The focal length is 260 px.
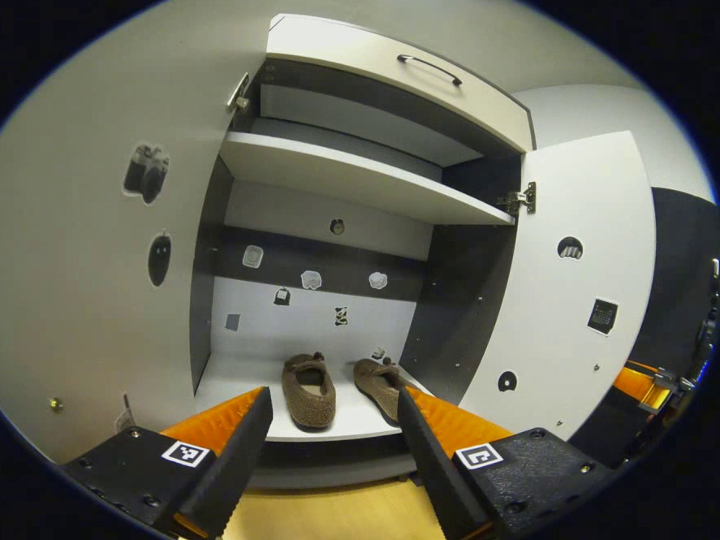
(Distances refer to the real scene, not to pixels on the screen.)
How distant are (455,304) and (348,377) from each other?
30.6 centimetres

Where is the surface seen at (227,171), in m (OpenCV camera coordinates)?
(-0.228, -0.200, 0.384)

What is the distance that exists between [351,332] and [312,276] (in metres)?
0.189

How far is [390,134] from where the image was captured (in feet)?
1.619

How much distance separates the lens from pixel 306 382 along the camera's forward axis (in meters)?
0.416

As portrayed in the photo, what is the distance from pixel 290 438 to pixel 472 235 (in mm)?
543

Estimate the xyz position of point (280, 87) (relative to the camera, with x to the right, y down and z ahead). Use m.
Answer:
(-0.125, -0.356, 0.322)

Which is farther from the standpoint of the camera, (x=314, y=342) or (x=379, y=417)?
(x=314, y=342)

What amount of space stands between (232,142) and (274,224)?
27.5cm

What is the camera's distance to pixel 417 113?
1.169 feet

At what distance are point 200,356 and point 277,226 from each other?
0.335 m

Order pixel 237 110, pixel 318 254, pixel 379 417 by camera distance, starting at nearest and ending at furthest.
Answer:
pixel 237 110, pixel 379 417, pixel 318 254

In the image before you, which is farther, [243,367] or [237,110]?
[243,367]

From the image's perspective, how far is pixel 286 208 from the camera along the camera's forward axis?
515 mm

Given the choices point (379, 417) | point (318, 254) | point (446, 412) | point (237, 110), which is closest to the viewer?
point (446, 412)

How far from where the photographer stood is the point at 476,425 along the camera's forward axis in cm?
9.2

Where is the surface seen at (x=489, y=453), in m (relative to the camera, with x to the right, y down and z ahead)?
(0.050, 0.075, 0.063)

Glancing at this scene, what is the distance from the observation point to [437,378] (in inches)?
20.24

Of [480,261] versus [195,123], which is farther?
[480,261]

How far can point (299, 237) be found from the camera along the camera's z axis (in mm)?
536

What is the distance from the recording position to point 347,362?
633mm

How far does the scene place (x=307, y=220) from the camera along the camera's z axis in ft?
1.754

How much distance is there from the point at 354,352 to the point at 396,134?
1.953ft
